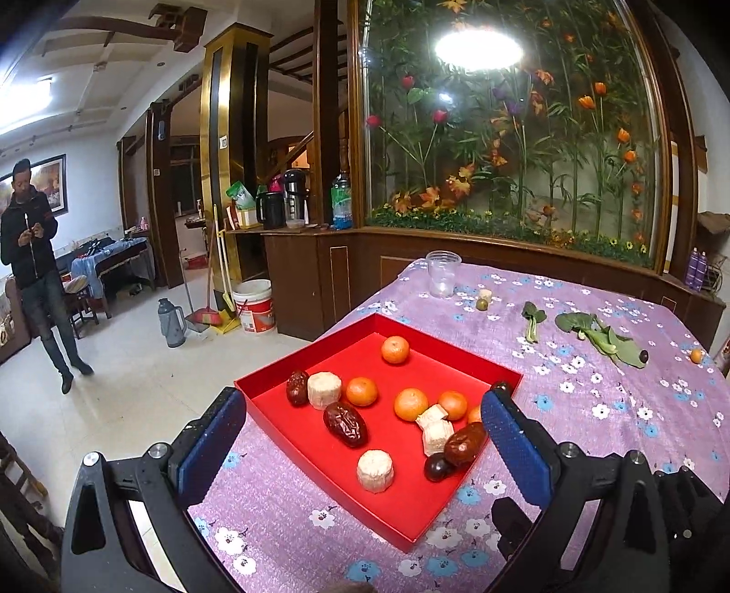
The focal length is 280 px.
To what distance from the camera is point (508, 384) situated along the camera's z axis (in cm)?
28.6

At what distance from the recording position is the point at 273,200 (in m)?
1.566

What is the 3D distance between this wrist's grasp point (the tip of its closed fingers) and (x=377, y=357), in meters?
0.245

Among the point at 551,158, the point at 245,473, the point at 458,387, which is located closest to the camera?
the point at 245,473

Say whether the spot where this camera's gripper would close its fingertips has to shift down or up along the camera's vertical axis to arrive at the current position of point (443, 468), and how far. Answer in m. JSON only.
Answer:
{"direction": "down", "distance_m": 0.098}

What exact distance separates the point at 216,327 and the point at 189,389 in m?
0.740

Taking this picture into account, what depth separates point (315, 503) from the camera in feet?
0.622

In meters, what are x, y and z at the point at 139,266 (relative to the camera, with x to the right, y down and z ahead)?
(-3.052, -0.552, 2.877)

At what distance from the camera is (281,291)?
1.784m

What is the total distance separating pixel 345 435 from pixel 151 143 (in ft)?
12.626

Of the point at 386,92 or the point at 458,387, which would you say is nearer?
the point at 458,387

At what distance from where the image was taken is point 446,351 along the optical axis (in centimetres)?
35.1

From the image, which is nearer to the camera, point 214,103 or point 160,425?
point 160,425

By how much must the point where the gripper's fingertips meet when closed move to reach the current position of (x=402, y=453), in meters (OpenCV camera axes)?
(0.036, 0.101, 0.103)

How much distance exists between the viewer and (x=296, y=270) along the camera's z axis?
1656 mm

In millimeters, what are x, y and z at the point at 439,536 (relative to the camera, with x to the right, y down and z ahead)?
(58, 176, 156)

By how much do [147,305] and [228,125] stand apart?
2202 mm

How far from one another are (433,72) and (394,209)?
84.2 centimetres

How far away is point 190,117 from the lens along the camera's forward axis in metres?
2.988

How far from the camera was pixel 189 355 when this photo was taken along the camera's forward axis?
1681mm

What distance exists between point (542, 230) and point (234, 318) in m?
2.164

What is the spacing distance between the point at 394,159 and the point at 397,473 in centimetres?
152.9

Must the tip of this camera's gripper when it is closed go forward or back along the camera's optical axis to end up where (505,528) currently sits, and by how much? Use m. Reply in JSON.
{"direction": "back", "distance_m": 0.046}

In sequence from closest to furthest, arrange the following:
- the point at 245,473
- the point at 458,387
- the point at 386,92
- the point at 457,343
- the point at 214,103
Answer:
the point at 245,473 < the point at 458,387 < the point at 457,343 < the point at 386,92 < the point at 214,103

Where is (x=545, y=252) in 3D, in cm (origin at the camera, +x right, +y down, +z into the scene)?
(88.8, -26.9, 114.9)

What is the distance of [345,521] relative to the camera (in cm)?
17.4

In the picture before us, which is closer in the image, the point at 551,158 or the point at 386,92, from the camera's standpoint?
the point at 551,158
